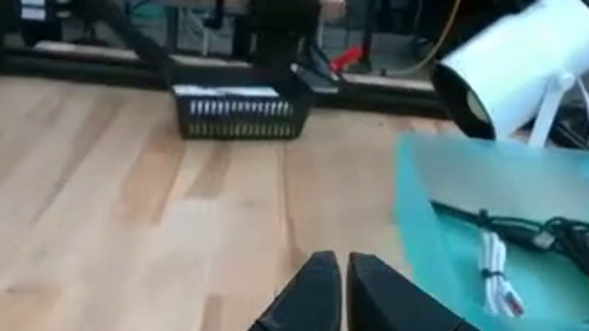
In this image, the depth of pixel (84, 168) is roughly 50.8 cm.
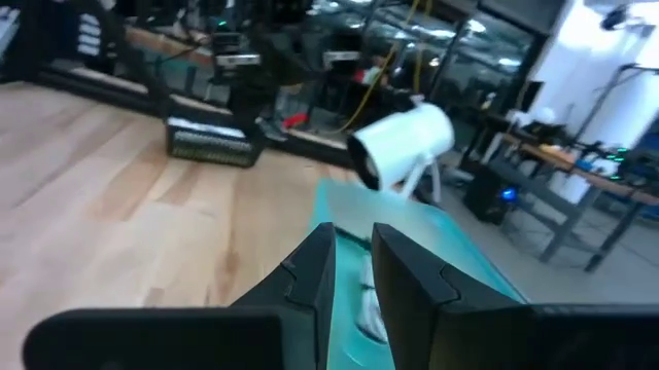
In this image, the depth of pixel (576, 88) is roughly 440.1 cm.
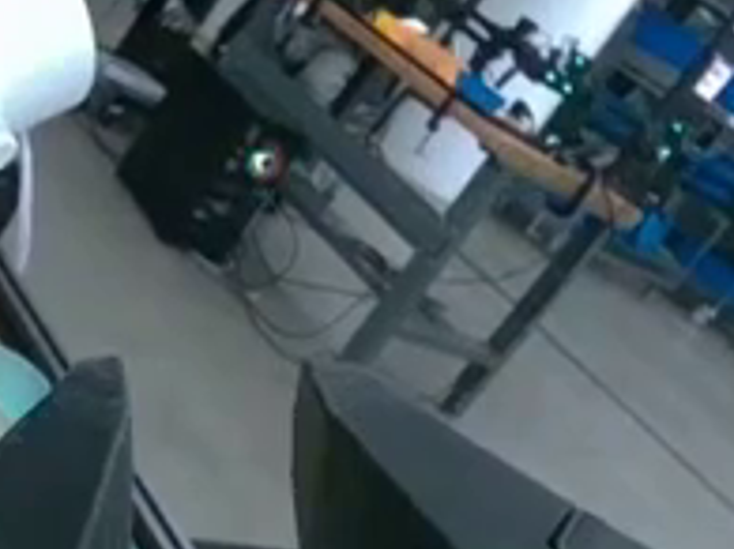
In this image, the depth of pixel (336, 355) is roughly 343.4 cm.
